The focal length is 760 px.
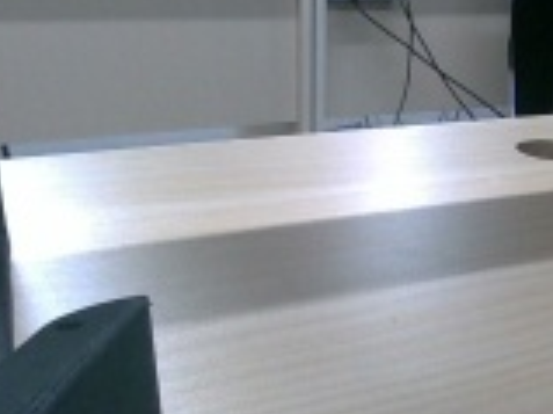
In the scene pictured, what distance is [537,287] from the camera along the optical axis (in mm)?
336

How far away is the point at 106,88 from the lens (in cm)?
126.4

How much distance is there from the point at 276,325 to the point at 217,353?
1.16 inches

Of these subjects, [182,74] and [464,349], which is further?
[182,74]

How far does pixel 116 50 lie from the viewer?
124.6 centimetres

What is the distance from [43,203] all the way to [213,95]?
0.890 m

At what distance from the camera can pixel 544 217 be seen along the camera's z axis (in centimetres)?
42.5

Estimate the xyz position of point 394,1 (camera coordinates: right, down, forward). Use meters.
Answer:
(0.208, -0.354, 1.321)

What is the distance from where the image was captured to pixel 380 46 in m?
1.355

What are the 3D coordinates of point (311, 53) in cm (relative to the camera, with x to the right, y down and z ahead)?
(6.5, -25.9, 132.1)

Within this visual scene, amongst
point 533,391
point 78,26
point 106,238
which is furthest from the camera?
point 78,26

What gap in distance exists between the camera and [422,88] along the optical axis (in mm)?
1398

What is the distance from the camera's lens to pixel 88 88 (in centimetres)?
125.6

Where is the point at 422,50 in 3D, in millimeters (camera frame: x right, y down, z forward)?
(266, -281, 1361)

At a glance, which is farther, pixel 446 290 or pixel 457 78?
pixel 457 78

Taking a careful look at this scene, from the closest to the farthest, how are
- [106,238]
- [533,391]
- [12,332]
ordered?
[533,391], [12,332], [106,238]

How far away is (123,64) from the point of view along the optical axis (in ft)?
4.116

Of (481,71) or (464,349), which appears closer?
(464,349)

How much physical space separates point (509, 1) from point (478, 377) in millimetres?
1245

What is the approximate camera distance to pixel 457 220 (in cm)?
41.6

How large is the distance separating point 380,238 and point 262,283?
81mm

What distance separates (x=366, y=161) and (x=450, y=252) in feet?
0.543

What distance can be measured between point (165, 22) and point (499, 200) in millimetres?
900
